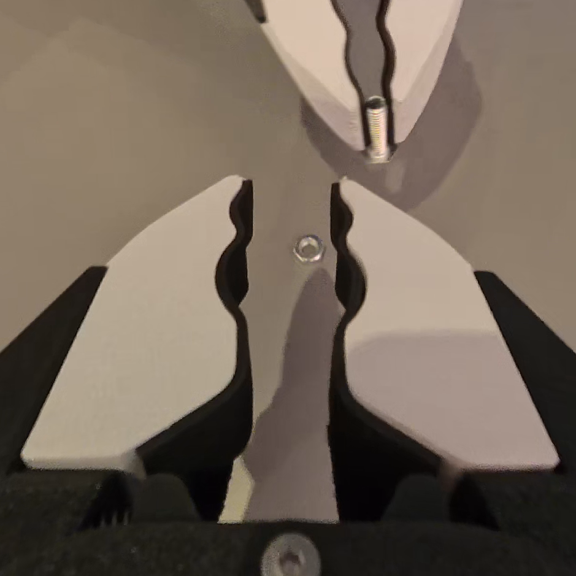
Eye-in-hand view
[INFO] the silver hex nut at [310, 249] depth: 24 cm
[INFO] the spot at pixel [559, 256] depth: 22 cm
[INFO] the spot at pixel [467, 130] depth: 25 cm
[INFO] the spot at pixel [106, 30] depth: 31 cm
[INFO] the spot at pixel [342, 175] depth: 25 cm
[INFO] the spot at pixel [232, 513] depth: 20 cm
